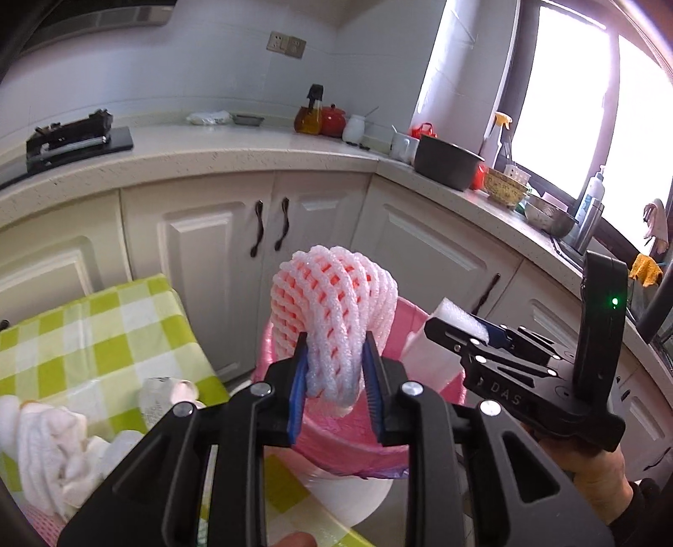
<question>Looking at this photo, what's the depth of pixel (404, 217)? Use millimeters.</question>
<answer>The depth is 640 mm.</answer>
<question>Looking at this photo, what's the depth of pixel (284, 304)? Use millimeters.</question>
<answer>The depth is 134 mm.</answer>
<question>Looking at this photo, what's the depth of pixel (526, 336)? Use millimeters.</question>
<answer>The depth is 175 mm.</answer>
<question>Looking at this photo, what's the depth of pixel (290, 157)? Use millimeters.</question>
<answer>The depth is 430 mm.</answer>
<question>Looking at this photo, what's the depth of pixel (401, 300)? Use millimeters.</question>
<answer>The depth is 357 mm.</answer>
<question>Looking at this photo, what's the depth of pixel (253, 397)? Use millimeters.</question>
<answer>The depth is 73 mm.</answer>
